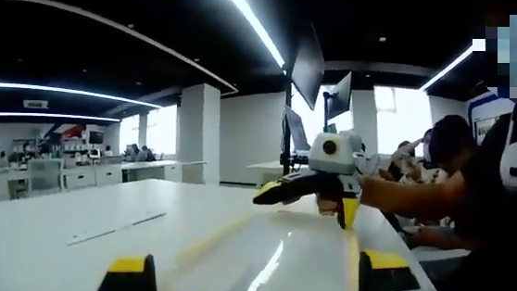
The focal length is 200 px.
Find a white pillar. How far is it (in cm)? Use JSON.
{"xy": [199, 104], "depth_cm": 429.0}
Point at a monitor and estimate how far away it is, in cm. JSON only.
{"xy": [308, 67], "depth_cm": 86.1}
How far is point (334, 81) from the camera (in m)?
4.194
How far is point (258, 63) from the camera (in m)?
3.674
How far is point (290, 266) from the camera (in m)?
0.244
